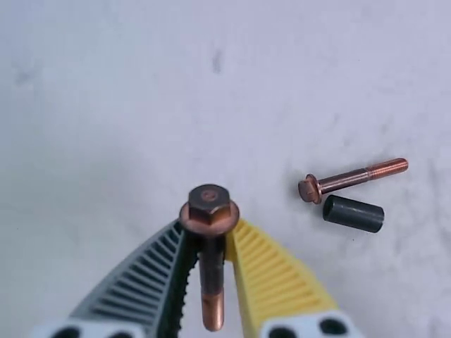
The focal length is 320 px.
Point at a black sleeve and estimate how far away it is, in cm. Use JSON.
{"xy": [352, 213], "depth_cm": 20.3}
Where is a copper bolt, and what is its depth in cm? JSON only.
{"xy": [209, 208], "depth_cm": 10.6}
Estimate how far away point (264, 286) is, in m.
0.091
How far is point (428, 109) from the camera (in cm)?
22.9
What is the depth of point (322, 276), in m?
0.214
